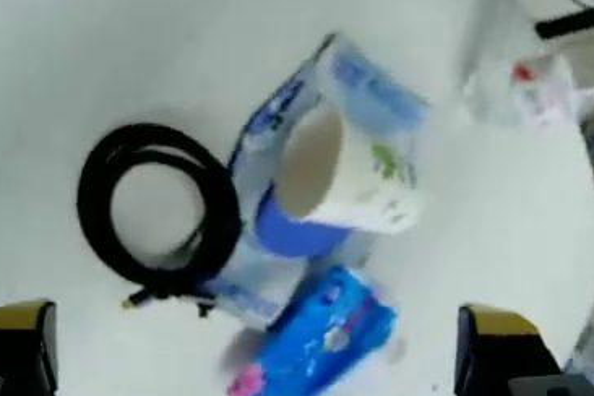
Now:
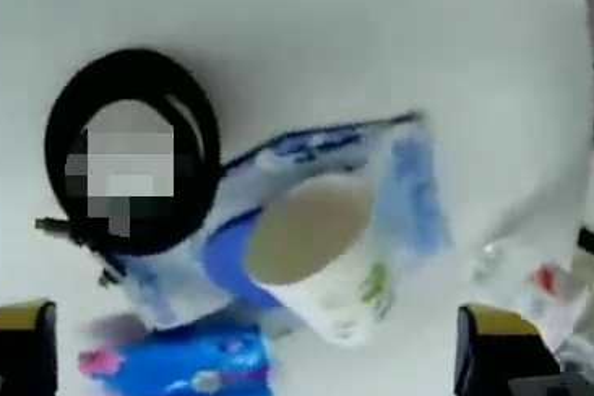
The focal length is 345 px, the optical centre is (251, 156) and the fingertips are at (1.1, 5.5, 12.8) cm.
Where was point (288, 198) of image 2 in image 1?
[285, 160]
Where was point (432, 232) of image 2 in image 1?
[407, 106]
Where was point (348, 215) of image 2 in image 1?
[329, 132]
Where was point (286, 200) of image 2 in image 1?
[285, 162]
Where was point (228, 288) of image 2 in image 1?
[297, 254]
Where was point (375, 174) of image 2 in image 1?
[334, 98]
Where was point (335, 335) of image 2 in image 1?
[391, 221]
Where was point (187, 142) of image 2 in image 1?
[186, 168]
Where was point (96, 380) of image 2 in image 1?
out of view
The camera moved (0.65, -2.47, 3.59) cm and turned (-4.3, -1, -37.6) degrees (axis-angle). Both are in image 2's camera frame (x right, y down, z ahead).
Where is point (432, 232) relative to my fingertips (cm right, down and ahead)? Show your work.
Match in image 1: (407, 106)
Lens distortion: too large to triangulate
Depth by eye ≈ 21.5 cm
Right of the camera ≈ 12.8 cm
Down from the camera ≈ 5.4 cm
From the fingertips = (right, down, depth) − fingertips = (12.8, 5.4, 21.5) − (1.1, 5.5, 12.8) = (11.7, -0.1, 8.7) cm
Is that point where the fingertips would close? no
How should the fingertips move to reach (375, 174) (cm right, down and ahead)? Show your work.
Match in image 1: (334, 98)
Lens distortion: small
Corrected for the turn = (334, 98) rotated by (4.3, 1, 37.6) degrees = (367, 138)
Parallax in y = 138 − 174 = -36 px
Pixels from centre = 138 − 156 = -18 px
Depth = (focal length × move down − pixels from centre × move ahead) ÷ parallax = (345 × (-2.47) − (-18) × 3.59) ÷ (-36) = (-852.15 − (-64.62)) ÷ (-36) = -787.53 ÷ (-36) = 21.9 cm
Right of the camera ≈ 8.3 cm
Down from the camera ≈ 1.2 cm
From the fingertips = (right, down, depth) − fingertips = (8.3, 1.2, 21.9) − (1.1, 5.5, 12.8) = (7.2, -4.3, 9.1) cm
Is that point where the fingertips would close? no
